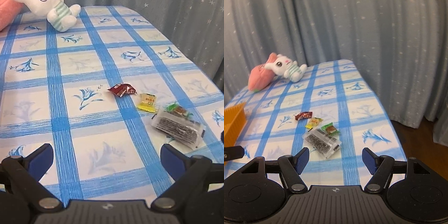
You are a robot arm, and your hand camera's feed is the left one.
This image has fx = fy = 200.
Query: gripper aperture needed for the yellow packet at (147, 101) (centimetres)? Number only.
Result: 2.9
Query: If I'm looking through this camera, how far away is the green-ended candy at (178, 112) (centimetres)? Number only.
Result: 31.9
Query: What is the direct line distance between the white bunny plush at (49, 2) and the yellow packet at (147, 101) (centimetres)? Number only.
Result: 35.6
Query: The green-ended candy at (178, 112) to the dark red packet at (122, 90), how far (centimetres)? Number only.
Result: 10.6
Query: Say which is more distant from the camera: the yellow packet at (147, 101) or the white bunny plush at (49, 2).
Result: white bunny plush
